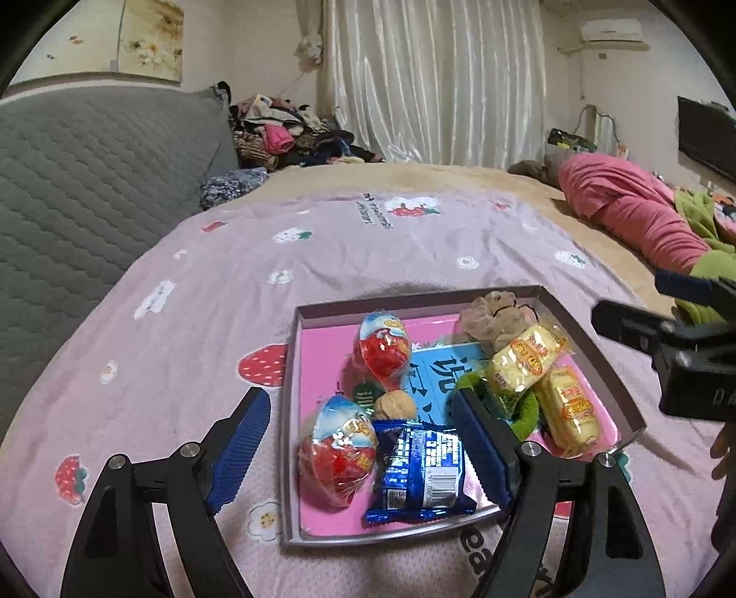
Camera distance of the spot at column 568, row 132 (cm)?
Around 204.1 cm.

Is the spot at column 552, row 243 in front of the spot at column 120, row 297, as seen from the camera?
nope

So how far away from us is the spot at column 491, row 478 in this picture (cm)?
Its depth is about 7.1 cm.

